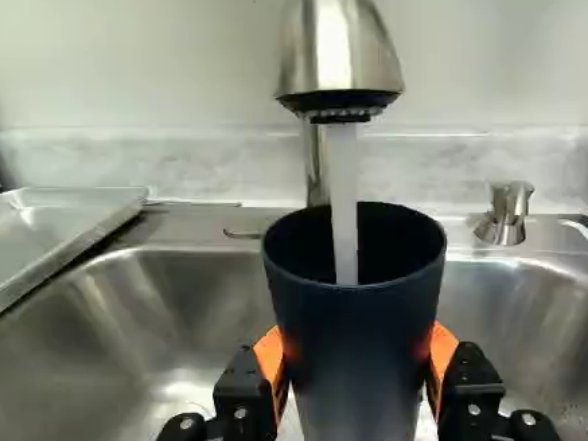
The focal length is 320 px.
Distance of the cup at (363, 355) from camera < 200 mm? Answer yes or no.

Yes.

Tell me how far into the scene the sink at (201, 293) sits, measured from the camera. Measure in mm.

Around 398 mm.

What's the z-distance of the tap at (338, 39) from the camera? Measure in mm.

Around 119 mm.

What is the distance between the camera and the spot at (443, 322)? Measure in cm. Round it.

Around 32 cm.

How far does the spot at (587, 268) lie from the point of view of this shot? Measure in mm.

Around 249 mm.

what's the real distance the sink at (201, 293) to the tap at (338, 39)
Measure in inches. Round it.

Around 13 in.

